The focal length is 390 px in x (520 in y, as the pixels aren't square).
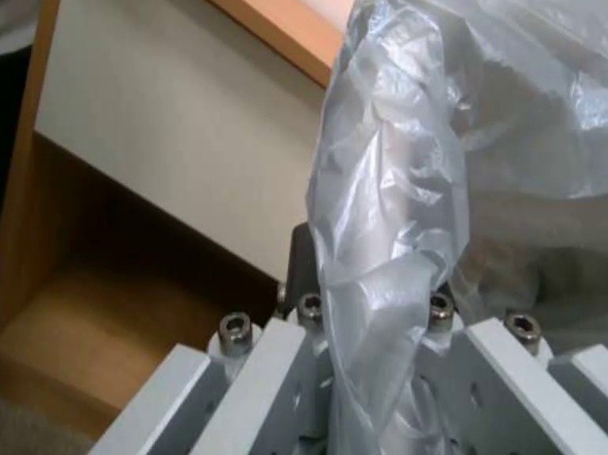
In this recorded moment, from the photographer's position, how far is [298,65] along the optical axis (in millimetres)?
293

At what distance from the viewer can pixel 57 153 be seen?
0.389 meters

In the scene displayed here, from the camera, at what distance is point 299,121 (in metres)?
0.324

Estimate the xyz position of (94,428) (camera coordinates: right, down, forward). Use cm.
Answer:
(-24.4, 17.6, 46.6)

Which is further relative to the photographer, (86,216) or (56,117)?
(86,216)

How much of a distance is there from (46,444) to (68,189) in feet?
0.718

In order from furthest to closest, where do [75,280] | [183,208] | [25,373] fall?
[75,280]
[25,373]
[183,208]

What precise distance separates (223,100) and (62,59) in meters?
0.131

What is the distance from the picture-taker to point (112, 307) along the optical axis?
0.537 m

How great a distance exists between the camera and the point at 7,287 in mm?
411

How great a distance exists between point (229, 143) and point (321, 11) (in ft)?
1.153

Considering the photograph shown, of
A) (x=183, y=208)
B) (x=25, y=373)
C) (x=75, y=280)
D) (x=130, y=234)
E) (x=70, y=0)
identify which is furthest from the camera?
(x=130, y=234)

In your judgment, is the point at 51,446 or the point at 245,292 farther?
the point at 245,292

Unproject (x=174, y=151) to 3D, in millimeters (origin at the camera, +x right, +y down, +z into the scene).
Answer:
(-111, -49, 338)

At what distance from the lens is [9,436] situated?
1.453 ft

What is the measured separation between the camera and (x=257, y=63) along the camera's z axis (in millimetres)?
308

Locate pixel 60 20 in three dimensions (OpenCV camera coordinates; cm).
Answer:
(-19.0, -12.2, 30.3)

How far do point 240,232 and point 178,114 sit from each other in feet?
0.313

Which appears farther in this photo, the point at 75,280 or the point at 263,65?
the point at 75,280

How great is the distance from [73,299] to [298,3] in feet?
1.412

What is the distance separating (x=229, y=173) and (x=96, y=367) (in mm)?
277

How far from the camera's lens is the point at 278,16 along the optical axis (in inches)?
12.58

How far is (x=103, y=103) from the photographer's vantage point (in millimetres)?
325
